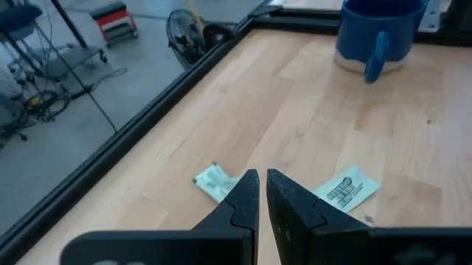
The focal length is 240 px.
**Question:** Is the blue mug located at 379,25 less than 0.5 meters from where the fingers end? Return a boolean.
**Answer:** true

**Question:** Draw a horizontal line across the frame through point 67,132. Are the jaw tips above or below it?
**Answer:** below

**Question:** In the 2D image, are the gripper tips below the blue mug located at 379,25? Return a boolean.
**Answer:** true

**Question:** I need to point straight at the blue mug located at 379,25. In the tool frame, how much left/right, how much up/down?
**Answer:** 0.168 meters to the right / 0.084 meters up

